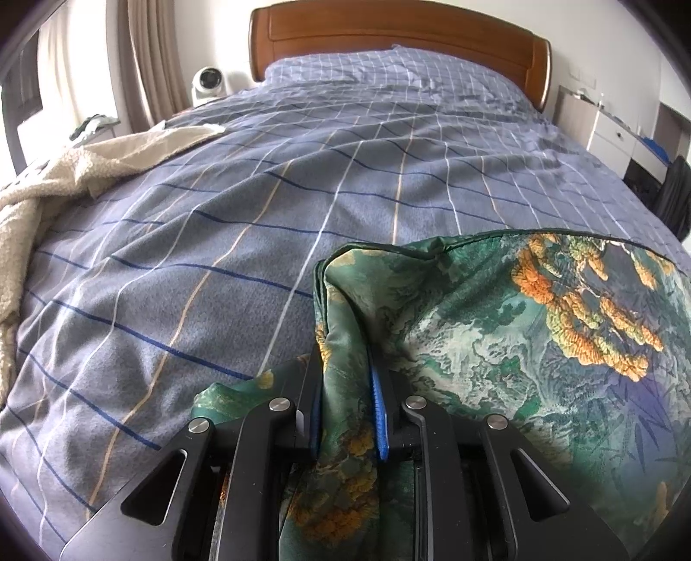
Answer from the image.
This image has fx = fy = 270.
> Range to the white fan at x=207, y=84?
Looking through the camera, the white fan at x=207, y=84 is about 1206 mm away.
> Range to the blue-grey checked duvet at x=302, y=181?
Looking through the camera, the blue-grey checked duvet at x=302, y=181 is about 193 mm away.
> Range to point x=179, y=155?
Looking through the camera, point x=179, y=155 is about 263 mm away.
> Range to point x=272, y=77?
Looking through the camera, point x=272, y=77 is about 961 mm away.
> Range to point x=354, y=387?
Looking through the camera, point x=354, y=387 is about 87 mm away.
> Range to point x=406, y=191?
Looking through the camera, point x=406, y=191 is about 200 mm away.
